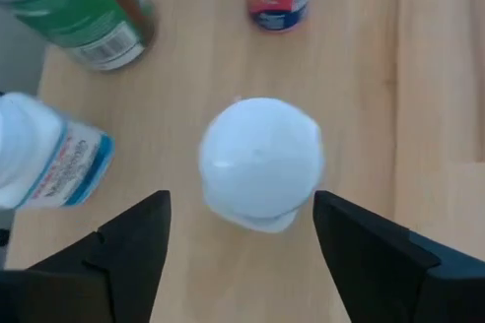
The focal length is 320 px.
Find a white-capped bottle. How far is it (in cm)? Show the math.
Location: (261, 161)
Edges: (207, 129), (310, 194)
Size in the image = √((310 - 207)² + (194 - 129)²) = 122 px
Actual size ≈ 3.7 cm
Distance from the camera = focal length · actual size / size in the image = 320 · 3.7 / 122 = 9.7 cm
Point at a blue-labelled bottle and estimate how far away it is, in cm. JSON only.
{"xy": [6, 163], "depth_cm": 12.3}
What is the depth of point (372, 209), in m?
0.307
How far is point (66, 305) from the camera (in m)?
0.046
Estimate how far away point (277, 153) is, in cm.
9.3
